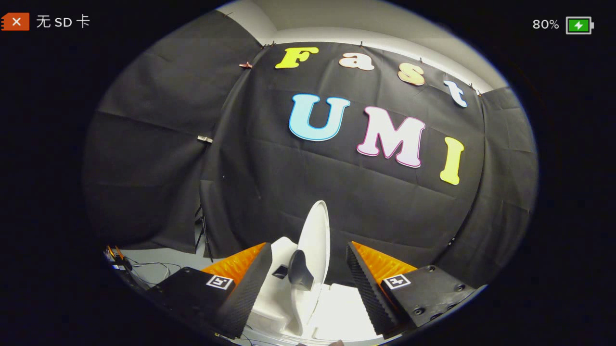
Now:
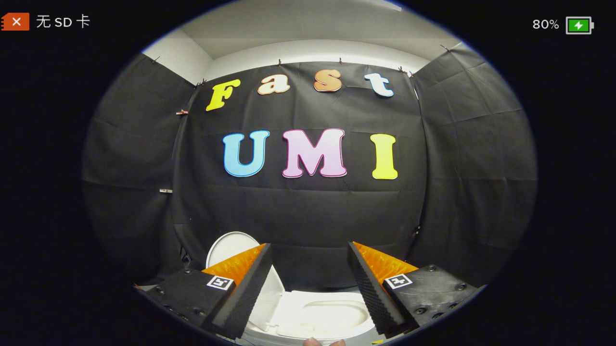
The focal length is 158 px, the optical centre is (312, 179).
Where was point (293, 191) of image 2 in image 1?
[363, 170]
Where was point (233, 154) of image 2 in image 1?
[303, 114]
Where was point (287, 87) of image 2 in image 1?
[371, 67]
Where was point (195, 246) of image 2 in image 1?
[217, 208]
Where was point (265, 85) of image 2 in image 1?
[347, 59]
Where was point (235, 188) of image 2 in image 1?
[296, 150]
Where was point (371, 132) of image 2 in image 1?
[446, 134]
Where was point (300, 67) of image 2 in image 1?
[383, 54]
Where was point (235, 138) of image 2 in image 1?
[309, 98]
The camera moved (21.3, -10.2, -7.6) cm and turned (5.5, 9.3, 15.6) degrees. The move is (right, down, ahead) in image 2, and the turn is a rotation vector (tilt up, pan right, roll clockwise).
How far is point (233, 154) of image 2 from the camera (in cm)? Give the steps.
Same point in image 1: (303, 114)
Lens distortion: too large to triangulate
Depth by eye ≈ 87.6 cm
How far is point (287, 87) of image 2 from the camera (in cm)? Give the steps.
Same point in image 1: (371, 67)
Lens distortion: too large to triangulate
Depth by eye ≈ 92.2 cm
